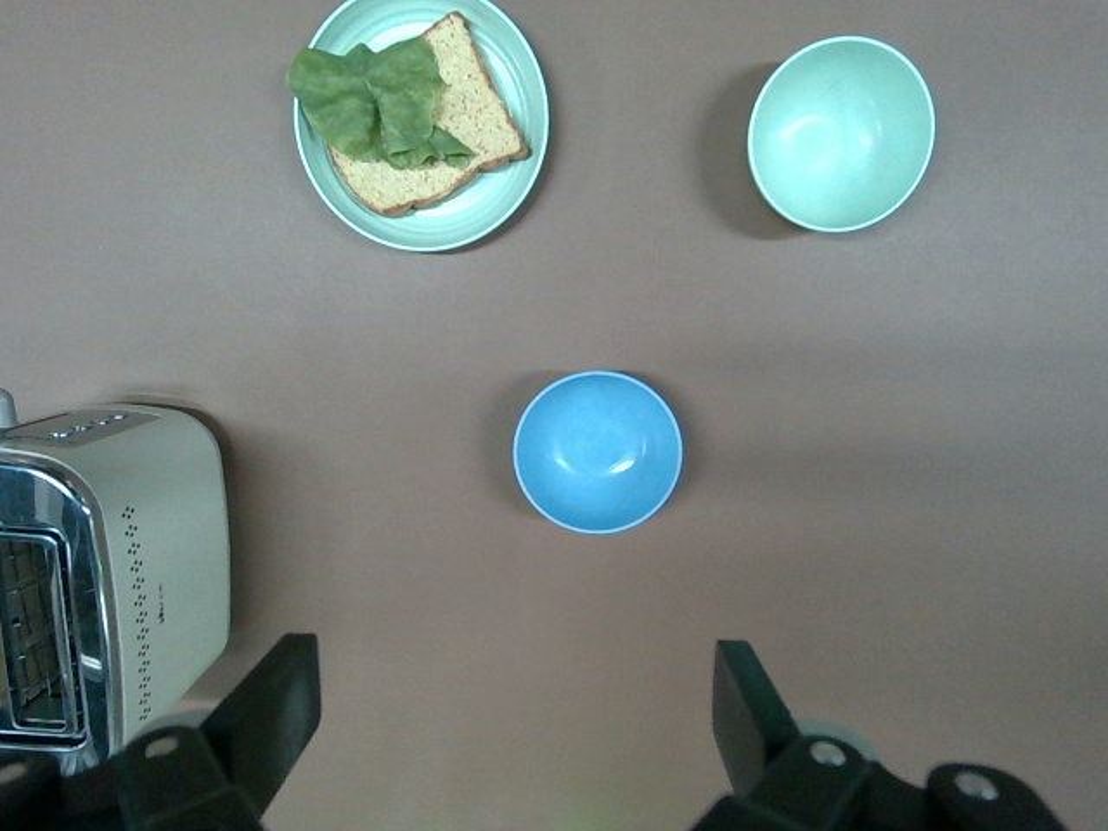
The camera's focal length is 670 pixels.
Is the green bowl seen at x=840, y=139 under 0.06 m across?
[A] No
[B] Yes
[A]
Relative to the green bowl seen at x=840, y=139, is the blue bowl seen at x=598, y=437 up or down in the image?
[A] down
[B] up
[A]
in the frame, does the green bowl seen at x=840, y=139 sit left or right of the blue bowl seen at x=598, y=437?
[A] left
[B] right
[B]
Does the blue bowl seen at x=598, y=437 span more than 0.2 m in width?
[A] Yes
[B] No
[B]
